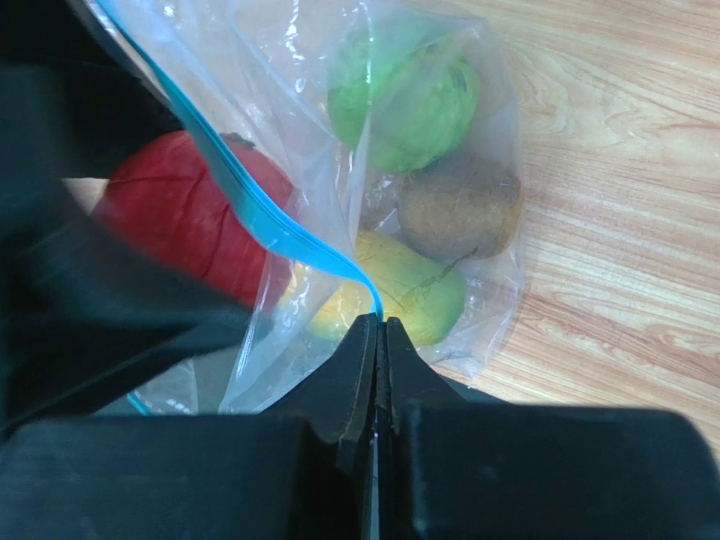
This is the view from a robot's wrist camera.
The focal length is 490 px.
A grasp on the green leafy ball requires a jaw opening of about 3.3 in.
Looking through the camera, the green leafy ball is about 10.6 in away.
